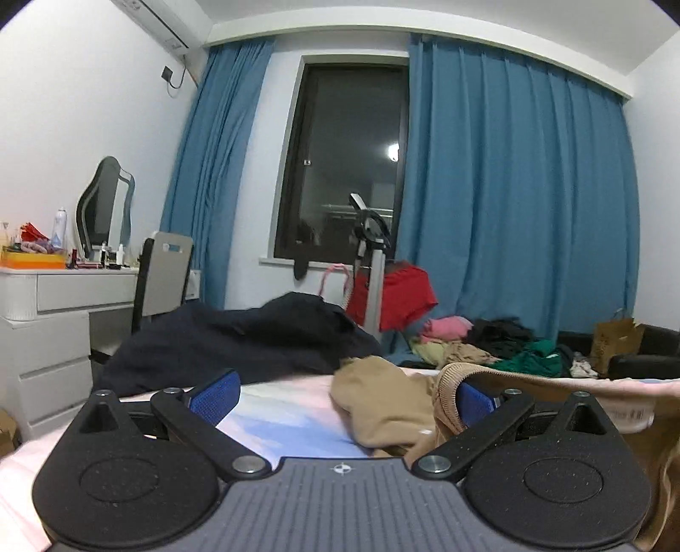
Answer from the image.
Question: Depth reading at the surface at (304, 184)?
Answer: 185 centimetres

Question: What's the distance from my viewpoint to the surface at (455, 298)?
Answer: 151 centimetres

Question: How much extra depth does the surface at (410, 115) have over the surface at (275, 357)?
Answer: 103 centimetres

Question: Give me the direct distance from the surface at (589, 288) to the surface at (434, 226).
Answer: 102 centimetres

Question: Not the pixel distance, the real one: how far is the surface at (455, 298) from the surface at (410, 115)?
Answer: 104 centimetres

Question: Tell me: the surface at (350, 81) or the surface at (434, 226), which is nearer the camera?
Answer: The surface at (434, 226)

